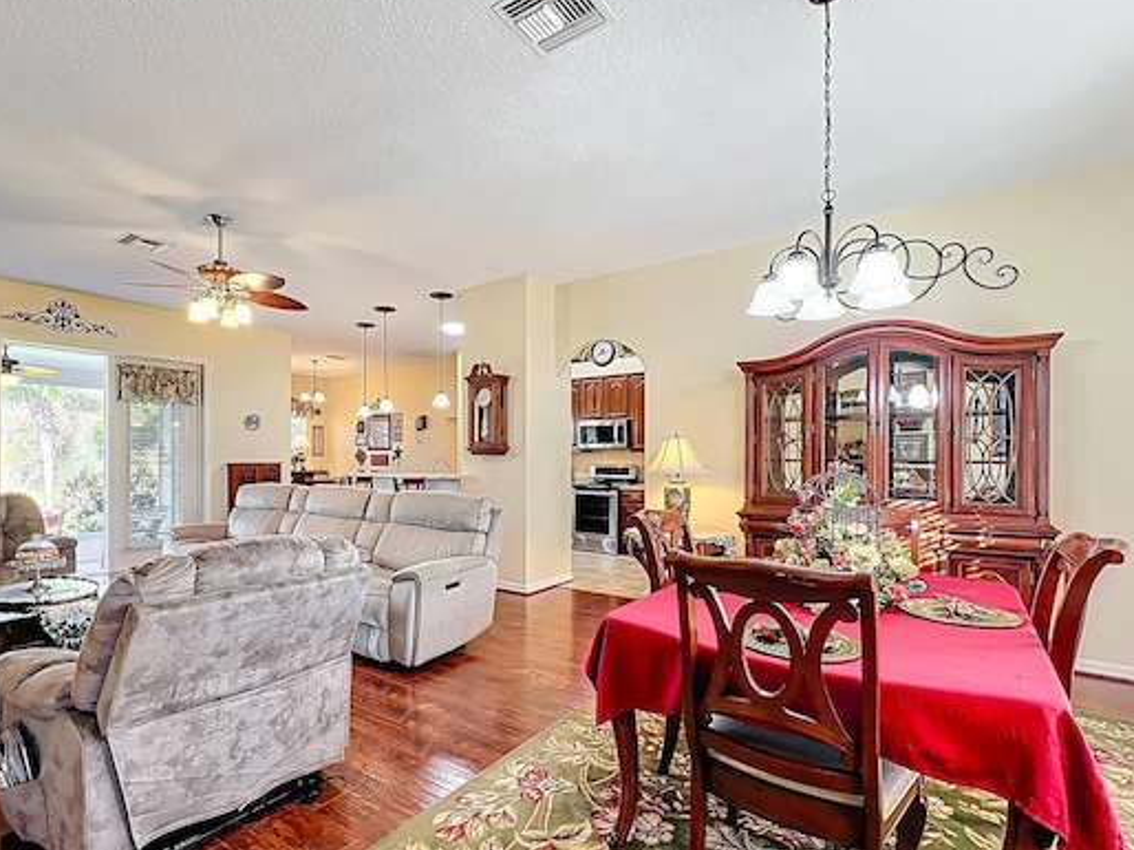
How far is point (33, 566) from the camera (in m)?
3.420
